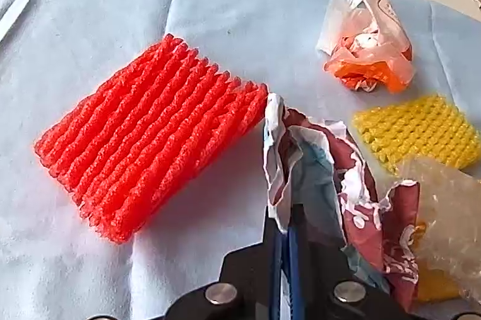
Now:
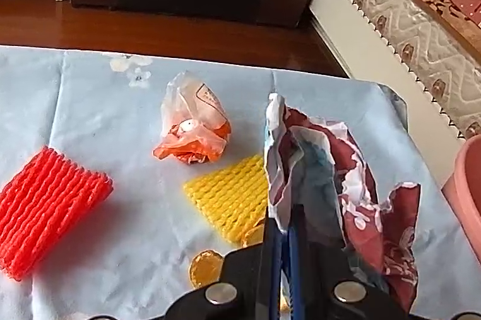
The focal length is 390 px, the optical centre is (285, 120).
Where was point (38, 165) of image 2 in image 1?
[158, 59]
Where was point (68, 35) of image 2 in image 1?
out of view
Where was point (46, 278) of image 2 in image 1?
[158, 238]
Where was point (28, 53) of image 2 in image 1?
out of view
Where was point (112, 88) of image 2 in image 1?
out of view
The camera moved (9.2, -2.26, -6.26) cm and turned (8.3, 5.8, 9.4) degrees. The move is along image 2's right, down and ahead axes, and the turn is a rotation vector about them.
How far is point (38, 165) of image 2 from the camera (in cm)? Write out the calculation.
Same point in image 1: (158, 59)
Lens distortion: too large to triangulate
Estimated depth ≈ 22.4 cm
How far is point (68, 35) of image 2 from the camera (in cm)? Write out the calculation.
Same point in image 1: out of view, so can't triangulate
Estimated depth ≈ 112.0 cm
